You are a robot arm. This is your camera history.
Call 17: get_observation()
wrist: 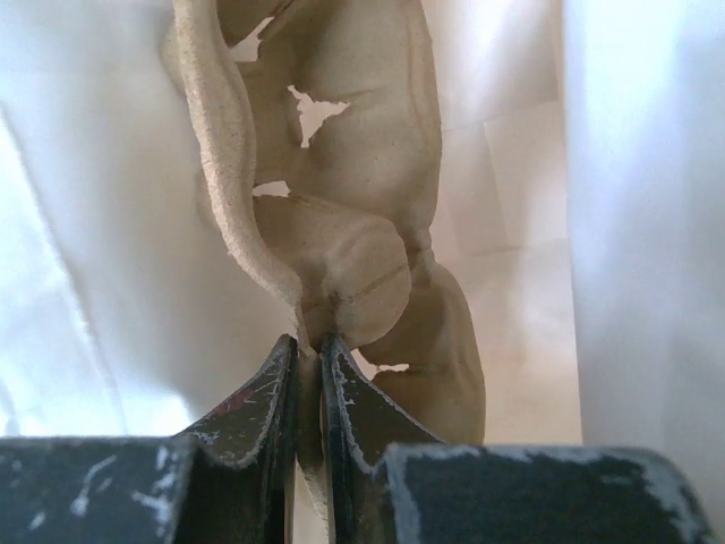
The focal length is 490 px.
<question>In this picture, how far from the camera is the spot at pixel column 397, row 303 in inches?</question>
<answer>roughly 6.4 inches</answer>
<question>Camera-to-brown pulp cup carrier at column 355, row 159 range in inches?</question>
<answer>roughly 6.5 inches</answer>
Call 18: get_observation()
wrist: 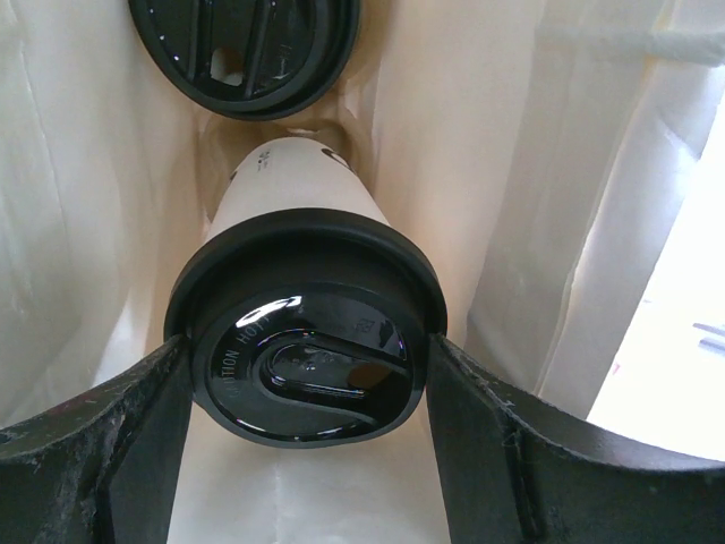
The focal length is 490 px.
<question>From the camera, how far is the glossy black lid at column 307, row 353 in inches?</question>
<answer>roughly 5.3 inches</answer>
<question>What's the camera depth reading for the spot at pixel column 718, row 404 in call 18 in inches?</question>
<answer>roughly 26.7 inches</answer>
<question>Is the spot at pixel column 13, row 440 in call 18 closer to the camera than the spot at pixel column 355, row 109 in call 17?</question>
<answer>yes</answer>
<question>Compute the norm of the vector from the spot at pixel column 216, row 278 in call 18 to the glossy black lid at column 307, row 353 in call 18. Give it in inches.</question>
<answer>roughly 1.3 inches</answer>
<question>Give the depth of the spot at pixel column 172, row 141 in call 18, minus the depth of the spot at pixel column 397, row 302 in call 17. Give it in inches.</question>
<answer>2.4 inches</answer>
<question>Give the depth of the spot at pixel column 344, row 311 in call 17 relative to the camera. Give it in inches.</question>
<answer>roughly 5.7 inches</answer>
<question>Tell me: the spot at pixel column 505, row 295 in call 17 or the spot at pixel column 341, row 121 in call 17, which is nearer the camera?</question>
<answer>the spot at pixel column 341, row 121 in call 17</answer>
